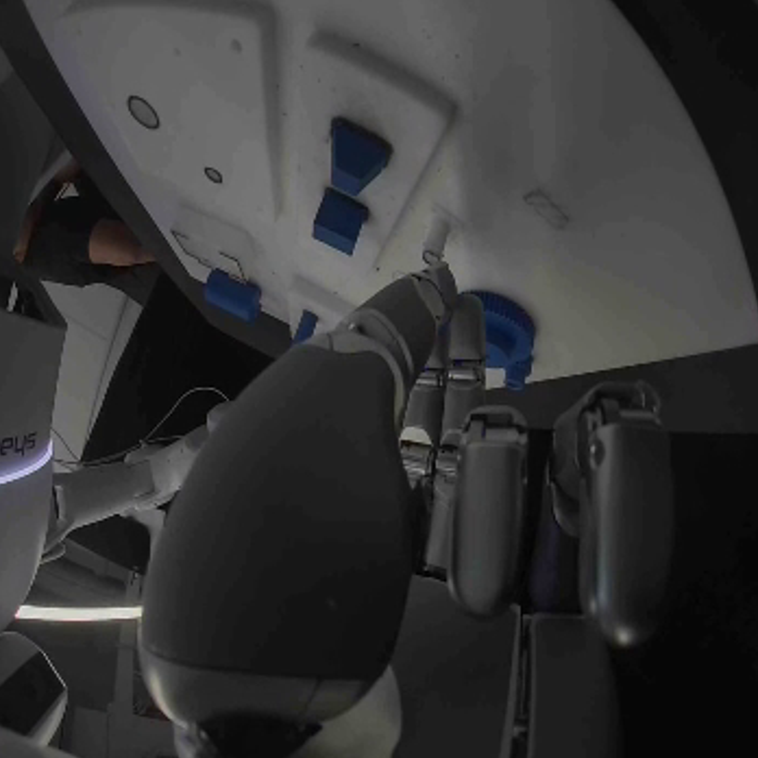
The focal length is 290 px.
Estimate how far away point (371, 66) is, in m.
0.07
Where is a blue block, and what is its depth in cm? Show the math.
Pixel: (358, 155)
Opposite edges: (336, 188), (365, 132)
Apparent size = √((365 - 336)² + (188 - 132)²) = 63 px
Real size ≈ 2.0 cm
Distance from the camera = focal length × real size / apparent size = 290 × 2.0 / 63 = 9.2 cm
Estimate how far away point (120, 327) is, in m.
1.25
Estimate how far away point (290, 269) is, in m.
0.23
